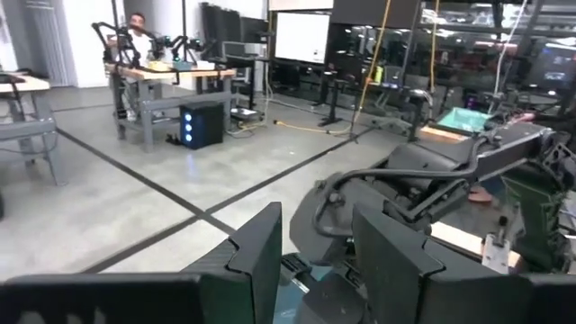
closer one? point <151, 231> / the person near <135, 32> The nearer one is point <151, 231>.
